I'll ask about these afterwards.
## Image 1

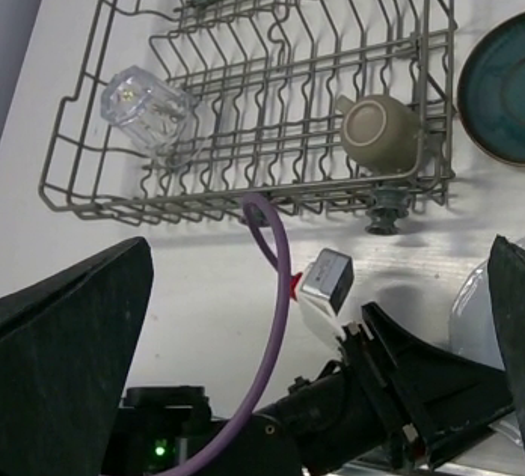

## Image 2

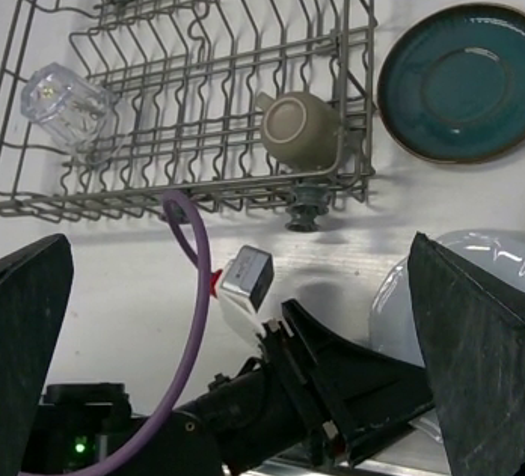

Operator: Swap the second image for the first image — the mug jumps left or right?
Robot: right
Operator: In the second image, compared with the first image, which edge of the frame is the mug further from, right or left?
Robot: right
